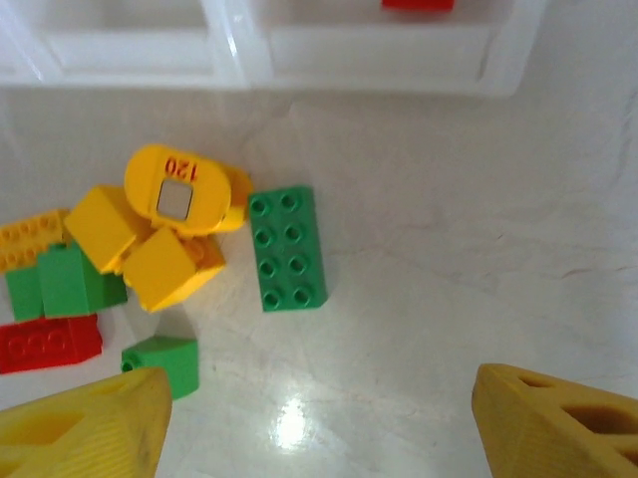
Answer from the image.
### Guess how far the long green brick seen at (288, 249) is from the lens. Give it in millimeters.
I'd say 199 mm.

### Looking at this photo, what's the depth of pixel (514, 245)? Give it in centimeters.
It's 19.3 cm away.

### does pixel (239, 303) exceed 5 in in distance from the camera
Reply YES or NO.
YES

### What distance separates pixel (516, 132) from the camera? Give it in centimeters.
18.9 cm from the camera.

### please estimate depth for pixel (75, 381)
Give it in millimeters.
About 264 mm.

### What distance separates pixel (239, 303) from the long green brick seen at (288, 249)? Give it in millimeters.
~55 mm

